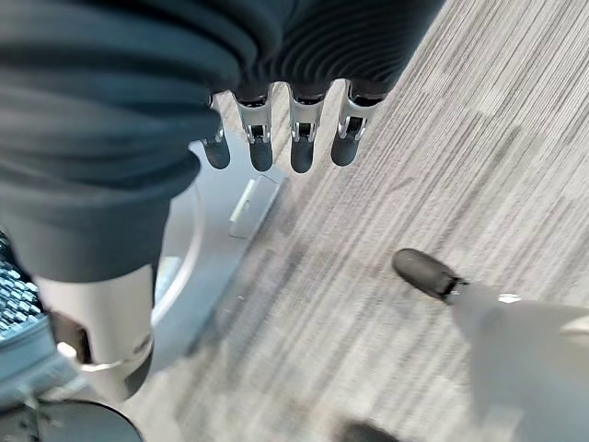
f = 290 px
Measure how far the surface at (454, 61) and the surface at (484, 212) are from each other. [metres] roughly 0.293 m
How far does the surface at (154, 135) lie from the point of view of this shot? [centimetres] roughly 5.2 cm
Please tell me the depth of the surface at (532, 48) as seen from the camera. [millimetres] roughly 517 mm
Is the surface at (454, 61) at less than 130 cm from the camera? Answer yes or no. yes
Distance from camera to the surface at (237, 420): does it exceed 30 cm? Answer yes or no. yes
